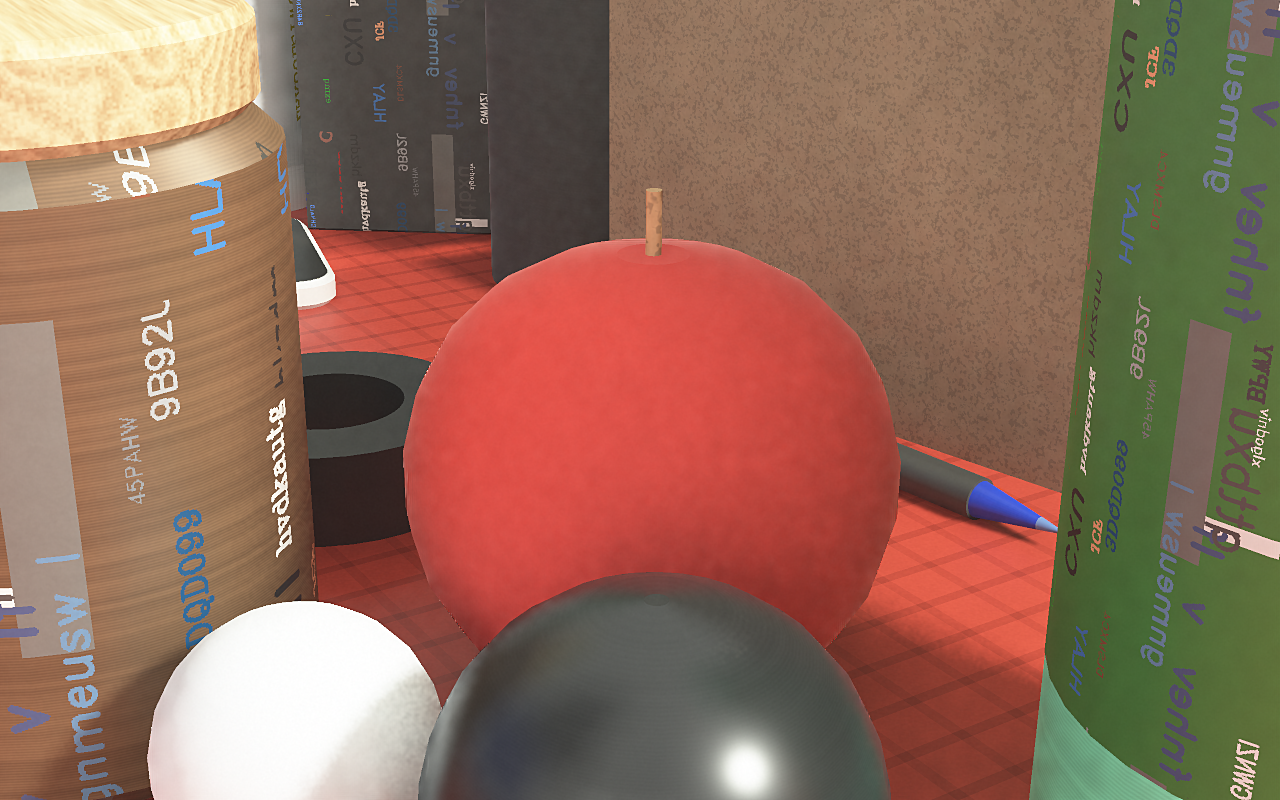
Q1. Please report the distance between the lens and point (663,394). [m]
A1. 0.237 meters

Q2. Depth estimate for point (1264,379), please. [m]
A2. 0.166 meters

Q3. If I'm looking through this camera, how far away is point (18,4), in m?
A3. 0.236 meters

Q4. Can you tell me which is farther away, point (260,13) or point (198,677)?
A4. point (260,13)

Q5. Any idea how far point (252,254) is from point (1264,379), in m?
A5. 0.137 meters

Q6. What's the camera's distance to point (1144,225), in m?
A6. 0.176 meters

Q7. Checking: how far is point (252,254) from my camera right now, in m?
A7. 0.236 meters

